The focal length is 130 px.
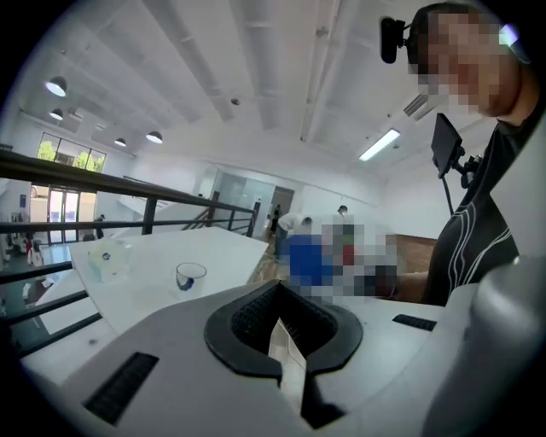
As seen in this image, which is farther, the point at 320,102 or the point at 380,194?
the point at 380,194

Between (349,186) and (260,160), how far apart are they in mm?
2848

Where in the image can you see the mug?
[189, 276]

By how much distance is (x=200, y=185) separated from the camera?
4.195 m

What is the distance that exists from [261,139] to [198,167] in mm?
2334

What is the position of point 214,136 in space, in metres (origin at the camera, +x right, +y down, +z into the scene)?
(-2.106, -2.823, 3.687)

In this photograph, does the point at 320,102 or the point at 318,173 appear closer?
the point at 320,102

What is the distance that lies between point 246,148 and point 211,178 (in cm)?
192.0

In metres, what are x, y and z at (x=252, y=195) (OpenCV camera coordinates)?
(-0.848, -0.835, 4.535)

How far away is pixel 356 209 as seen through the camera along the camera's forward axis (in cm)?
364.8

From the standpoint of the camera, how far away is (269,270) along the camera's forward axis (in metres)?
2.528

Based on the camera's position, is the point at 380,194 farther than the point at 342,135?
Yes

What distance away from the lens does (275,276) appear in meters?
2.336

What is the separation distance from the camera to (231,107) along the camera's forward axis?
2.977 meters

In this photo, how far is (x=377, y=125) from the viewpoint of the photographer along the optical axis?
207.6cm

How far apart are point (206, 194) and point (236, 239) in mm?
4281

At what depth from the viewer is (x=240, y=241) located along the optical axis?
105.6 centimetres

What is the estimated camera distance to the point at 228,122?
3.644 metres
